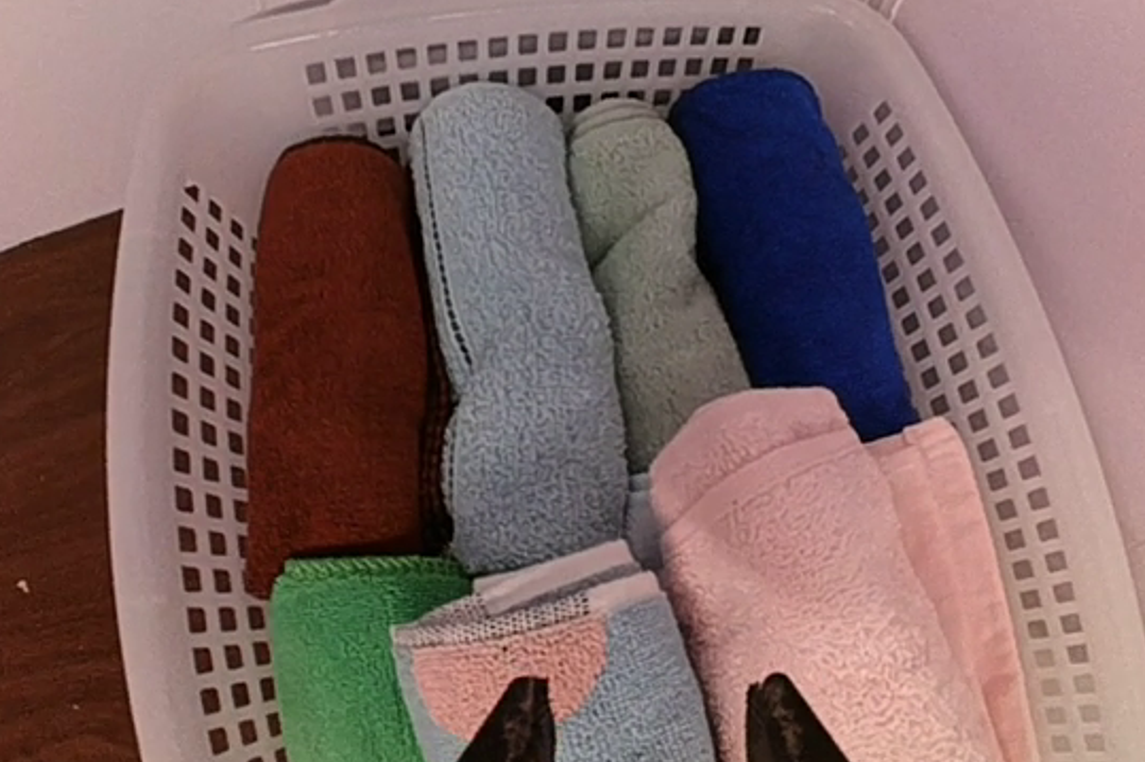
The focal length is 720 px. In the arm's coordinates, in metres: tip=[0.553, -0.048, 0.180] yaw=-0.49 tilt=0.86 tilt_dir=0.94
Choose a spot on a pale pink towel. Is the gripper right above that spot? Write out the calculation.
Pale pink towel: at (925, 465)
Going straight down, the gripper lands at: (613, 685)
Error right in the picture ≈ 0.093 m
Error up in the picture ≈ 0.054 m
Picture right, in the arm's axes = (cos(yaw), sin(yaw)) = (cos(-0.49), sin(-0.49)) = (0.882, -0.471)
Picture up, in the arm's axes = (-sin(yaw), cos(yaw)) = (0.471, 0.882)
Move = error right · picture right + error up · picture up = 0.093 · (0.882, -0.471) + 0.054 · (0.471, 0.882) = (0.107, 0.004) m
Goal = tip + move = (0.553, -0.048) + (0.107, 0.004) = (0.660, -0.044) m
Distance to move = √(0.107² + 0.004²) = 0.107 m
Lined up (within 0.02 m)? 0.107 ≥ 0.02, so no
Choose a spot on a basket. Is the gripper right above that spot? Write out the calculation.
Basket: at (355, 62)
Going straight down, the gripper lands at: (613, 685)
Error right in the picture ≈ -0.085 m
Error up in the picture ≈ 0.178 m
Picture right, in the arm's axes = (cos(yaw), sin(yaw)) = (cos(-0.49), sin(-0.49)) = (0.882, -0.471)
Picture up, in the arm's axes = (-sin(yaw), cos(yaw)) = (0.471, 0.882)
Move = error right · picture right + error up · picture up = -0.085 · (0.882, -0.471) + 0.178 · (0.471, 0.882) = (0.009, 0.197) m
Goal = tip + move = (0.553, -0.048) + (0.009, 0.197) = (0.562, 0.149) m
Distance to move = √(0.009² + 0.197²) = 0.197 m
Lined up (within 0.02 m)? 0.197 ≥ 0.02, so no
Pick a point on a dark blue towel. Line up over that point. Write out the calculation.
Dark blue towel: at (784, 240)
Going straight down, the gripper lands at: (613, 685)
Error right in the picture ≈ 0.059 m
Error up in the picture ≈ 0.131 m
Picture right, in the arm's axes = (cos(yaw), sin(yaw)) = (cos(-0.49), sin(-0.49)) = (0.882, -0.471)
Picture up, in the arm's axes = (-sin(yaw), cos(yaw)) = (0.471, 0.882)
Move = error right · picture right + error up · picture up = 0.059 · (0.882, -0.471) + 0.131 · (0.471, 0.882) = (0.114, 0.088) m
Goal = tip + move = (0.553, -0.048) + (0.114, 0.088) = (0.667, 0.040) m
Distance to move = √(0.114² + 0.088²) = 0.144 m
Lined up already (within 0.02 m)? 0.144 ≥ 0.02, so no
